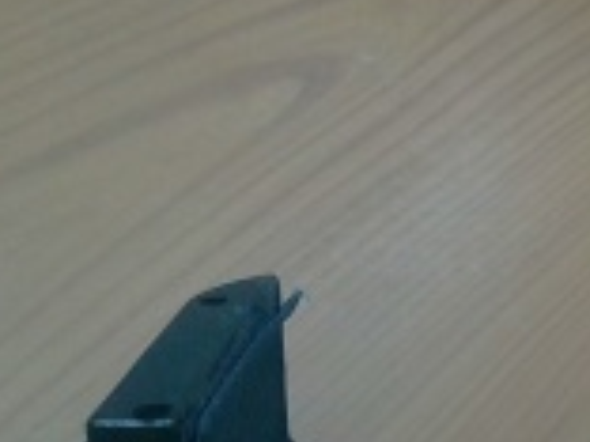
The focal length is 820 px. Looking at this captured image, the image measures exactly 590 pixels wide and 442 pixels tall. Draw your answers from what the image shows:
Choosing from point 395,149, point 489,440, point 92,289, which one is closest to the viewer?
point 489,440

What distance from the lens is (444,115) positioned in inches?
8.25

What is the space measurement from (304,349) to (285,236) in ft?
0.10

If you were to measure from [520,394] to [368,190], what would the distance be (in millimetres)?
61

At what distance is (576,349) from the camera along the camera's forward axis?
170mm

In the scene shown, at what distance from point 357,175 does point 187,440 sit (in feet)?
0.43

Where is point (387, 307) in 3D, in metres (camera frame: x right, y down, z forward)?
(0.020, 0.019, 0.178)

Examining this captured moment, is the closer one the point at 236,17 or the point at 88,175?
the point at 88,175

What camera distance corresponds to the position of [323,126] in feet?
0.69

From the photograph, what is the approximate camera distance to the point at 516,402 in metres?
0.16

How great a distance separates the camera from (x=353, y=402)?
16.5cm

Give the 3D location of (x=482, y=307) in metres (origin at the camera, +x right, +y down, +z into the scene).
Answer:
(0.041, 0.019, 0.177)

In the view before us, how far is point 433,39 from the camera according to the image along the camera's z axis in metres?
0.23

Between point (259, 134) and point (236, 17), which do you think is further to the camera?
point (236, 17)

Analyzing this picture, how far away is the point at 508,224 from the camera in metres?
0.19

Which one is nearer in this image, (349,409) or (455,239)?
(349,409)

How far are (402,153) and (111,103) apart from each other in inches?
2.85

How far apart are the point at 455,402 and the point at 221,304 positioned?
0.278 feet

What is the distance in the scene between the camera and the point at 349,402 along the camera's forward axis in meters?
0.17

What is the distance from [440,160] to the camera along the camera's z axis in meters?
0.20

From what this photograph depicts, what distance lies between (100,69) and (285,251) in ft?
0.24

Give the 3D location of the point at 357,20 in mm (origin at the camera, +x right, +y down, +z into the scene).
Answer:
(18, -54, 231)

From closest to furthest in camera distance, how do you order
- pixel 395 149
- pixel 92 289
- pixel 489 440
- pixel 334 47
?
pixel 489 440 → pixel 92 289 → pixel 395 149 → pixel 334 47
